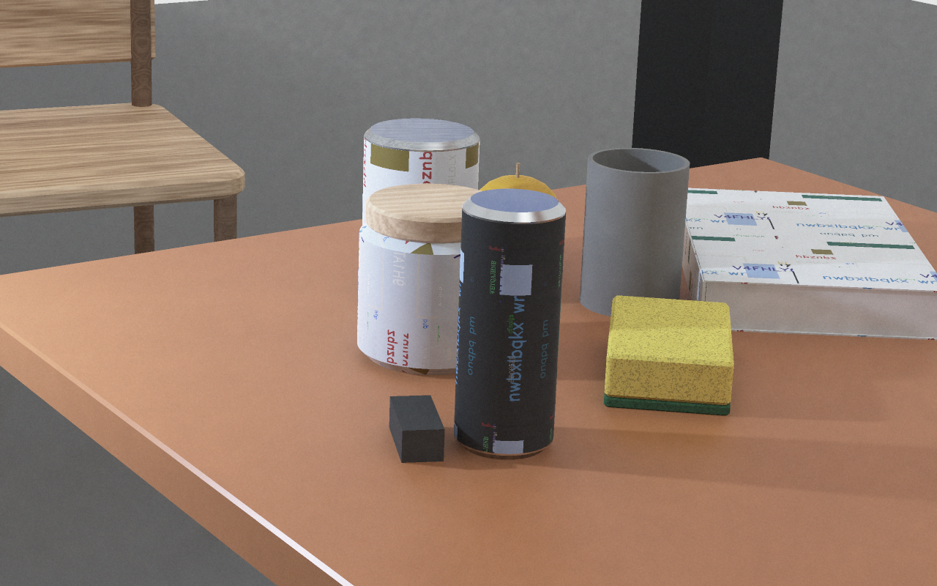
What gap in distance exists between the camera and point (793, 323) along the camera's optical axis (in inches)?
46.53

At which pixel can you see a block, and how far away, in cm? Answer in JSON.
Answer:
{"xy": [416, 428], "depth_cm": 96.4}

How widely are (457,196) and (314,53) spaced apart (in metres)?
4.293

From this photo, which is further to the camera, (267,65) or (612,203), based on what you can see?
(267,65)

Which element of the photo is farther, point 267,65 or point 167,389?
point 267,65

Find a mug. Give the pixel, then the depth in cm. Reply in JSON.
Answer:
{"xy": [633, 225], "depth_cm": 117.9}

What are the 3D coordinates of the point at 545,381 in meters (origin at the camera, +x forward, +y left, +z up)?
(0.967, -0.040, -0.046)

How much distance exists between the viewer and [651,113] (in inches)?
105.18

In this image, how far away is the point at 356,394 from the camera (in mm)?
1056

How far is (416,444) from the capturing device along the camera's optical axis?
3.165ft

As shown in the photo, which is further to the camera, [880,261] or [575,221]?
[575,221]

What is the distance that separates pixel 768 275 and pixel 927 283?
0.326 feet

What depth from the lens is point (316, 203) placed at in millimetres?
3843

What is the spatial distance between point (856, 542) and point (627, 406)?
7.42 inches

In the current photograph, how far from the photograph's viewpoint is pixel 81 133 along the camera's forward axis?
2422mm

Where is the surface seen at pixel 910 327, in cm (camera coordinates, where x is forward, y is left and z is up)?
(118.1, -27.9, -2.1)

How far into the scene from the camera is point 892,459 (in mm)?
995

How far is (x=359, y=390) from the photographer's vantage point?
3.481ft

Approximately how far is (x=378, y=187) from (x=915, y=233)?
0.457 meters
